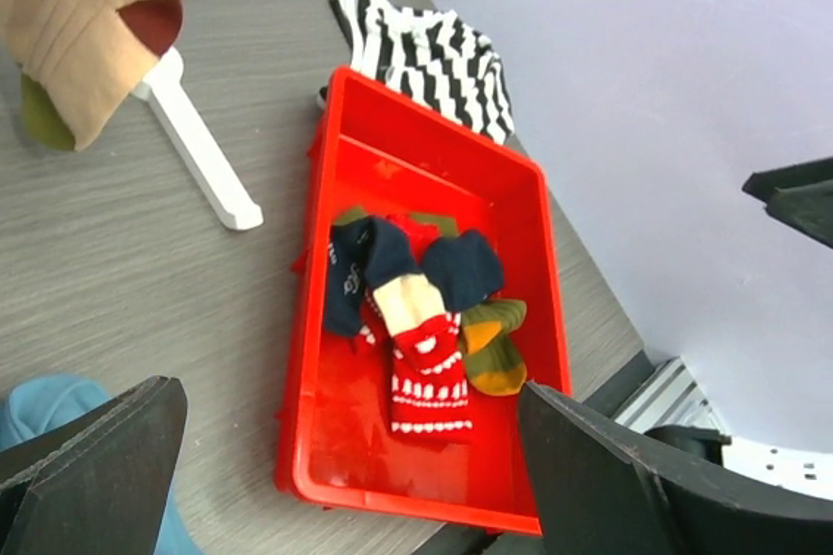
> How far must the jaws travel forward to reach the level of the red-white patterned sock at [429, 377] in mm? A rough figure will do. Don't use digits.
two hundred twenty-four millimetres
> How far is the beige sock at [62, 31] beyond where the jaws currently end, along the gripper axis in mm? A rough figure will do. Don't use digits.
three hundred seven millimetres
> how much do we shift the wrist sideways to center the fingers on the beige sock at [62, 31]
Report lengths in mm. A rough figure will do. Don't use digits.
left one hundred ninety-three millimetres
> State whether the red-white patterned sock at [429, 377] appears left or right of the gripper.
right
